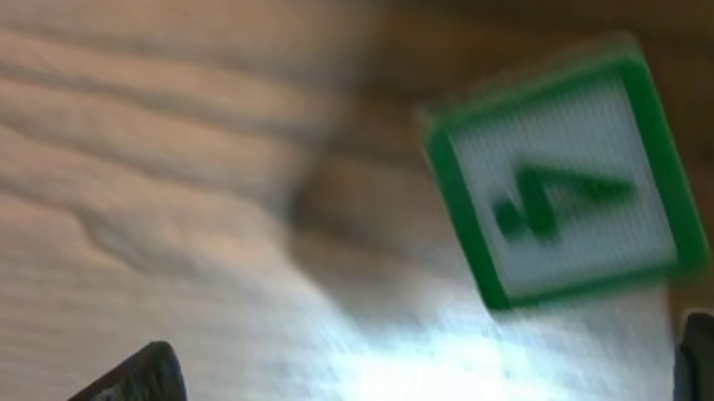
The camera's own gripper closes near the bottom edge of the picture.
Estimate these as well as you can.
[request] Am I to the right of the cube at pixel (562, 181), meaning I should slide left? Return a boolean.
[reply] false
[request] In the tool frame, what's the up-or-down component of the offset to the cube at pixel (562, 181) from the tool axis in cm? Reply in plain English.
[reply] Approximately 3.6 cm up.
